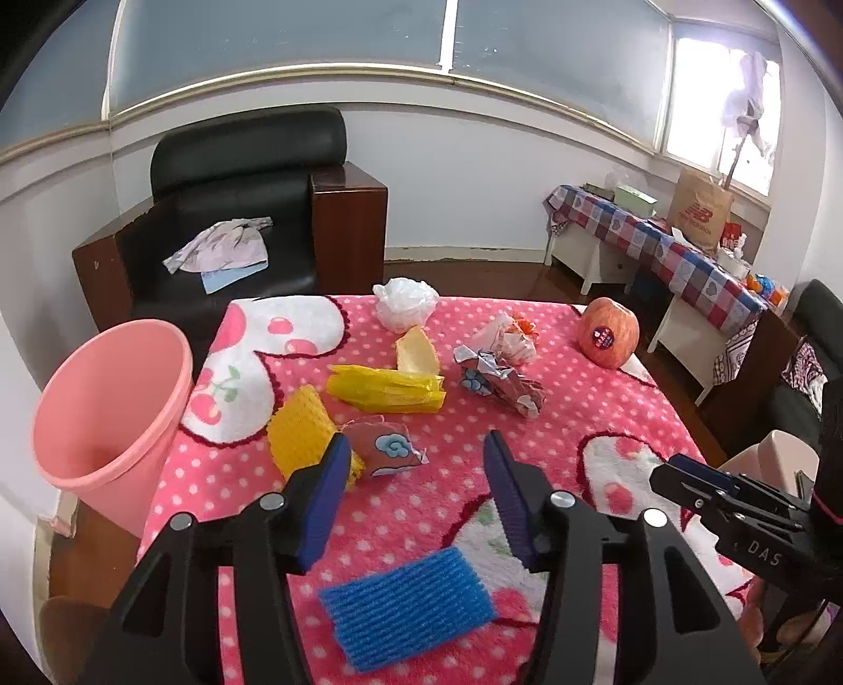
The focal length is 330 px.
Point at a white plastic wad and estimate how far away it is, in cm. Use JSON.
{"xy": [405, 303], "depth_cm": 31.5}
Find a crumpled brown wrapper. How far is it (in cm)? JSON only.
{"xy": [384, 445], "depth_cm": 20.4}
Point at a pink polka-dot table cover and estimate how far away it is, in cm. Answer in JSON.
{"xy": [579, 416], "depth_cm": 28.7}
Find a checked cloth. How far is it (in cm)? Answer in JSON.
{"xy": [679, 258], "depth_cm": 97.2}
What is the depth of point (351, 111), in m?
1.09
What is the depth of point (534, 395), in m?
0.27
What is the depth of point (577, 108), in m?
1.24
